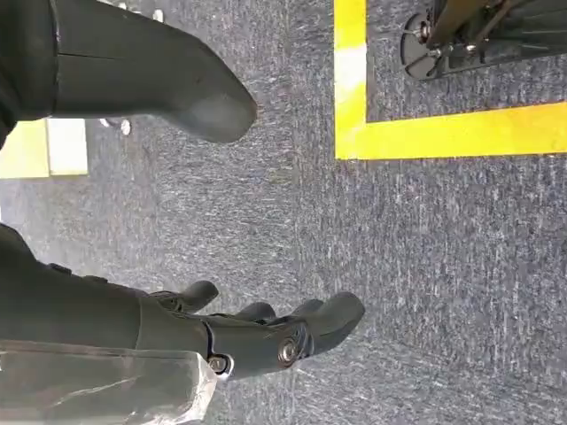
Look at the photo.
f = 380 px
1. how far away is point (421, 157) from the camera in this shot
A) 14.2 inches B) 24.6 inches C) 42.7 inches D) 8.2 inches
B) 24.6 inches
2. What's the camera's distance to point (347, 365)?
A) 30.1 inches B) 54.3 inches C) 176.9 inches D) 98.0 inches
A) 30.1 inches
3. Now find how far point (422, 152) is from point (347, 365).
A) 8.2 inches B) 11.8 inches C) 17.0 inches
C) 17.0 inches
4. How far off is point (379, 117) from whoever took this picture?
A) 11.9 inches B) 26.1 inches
B) 26.1 inches
